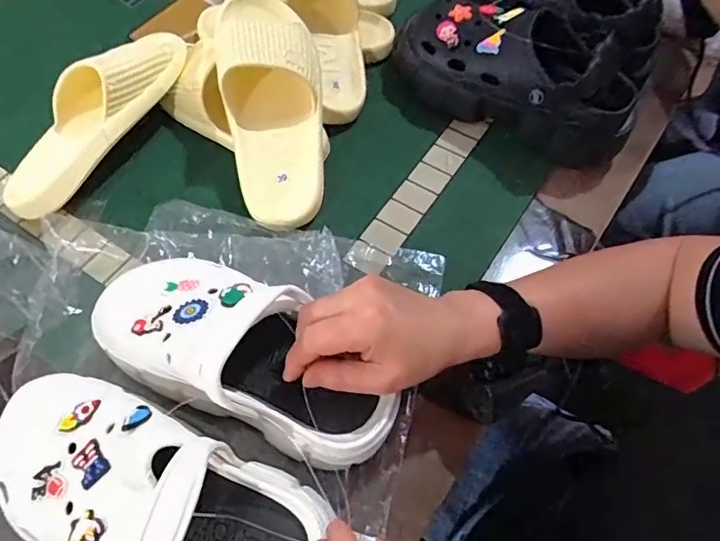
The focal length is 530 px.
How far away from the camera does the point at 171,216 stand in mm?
527

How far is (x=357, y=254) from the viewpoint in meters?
0.510

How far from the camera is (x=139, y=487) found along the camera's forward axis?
32.5cm

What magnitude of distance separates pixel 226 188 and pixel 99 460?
0.976 feet

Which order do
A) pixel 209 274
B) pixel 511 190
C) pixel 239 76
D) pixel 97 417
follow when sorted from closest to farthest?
1. pixel 97 417
2. pixel 209 274
3. pixel 239 76
4. pixel 511 190

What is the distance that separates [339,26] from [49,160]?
35.5 centimetres

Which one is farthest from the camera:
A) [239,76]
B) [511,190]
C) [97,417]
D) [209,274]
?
[511,190]

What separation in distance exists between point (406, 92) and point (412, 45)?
50 mm

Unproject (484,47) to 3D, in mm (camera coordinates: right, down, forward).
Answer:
(130, -234, 558)

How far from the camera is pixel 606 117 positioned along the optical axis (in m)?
0.531

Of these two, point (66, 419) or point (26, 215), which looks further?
point (26, 215)

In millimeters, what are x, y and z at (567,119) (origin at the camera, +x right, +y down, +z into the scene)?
(209, -152, 541)

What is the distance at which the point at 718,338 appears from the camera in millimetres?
390

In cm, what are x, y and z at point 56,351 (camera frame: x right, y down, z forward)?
(-25.9, 6.9, 44.6)

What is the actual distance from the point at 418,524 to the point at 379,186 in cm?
39.4

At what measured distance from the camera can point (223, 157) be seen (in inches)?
22.59

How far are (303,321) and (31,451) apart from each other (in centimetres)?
20.6

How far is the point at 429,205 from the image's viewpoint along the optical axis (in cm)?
55.6

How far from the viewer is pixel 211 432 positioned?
0.425 meters

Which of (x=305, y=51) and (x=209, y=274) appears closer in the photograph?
(x=209, y=274)

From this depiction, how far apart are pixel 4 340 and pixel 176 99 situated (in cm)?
30.1

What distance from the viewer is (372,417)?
1.237ft

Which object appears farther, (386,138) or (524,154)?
(386,138)
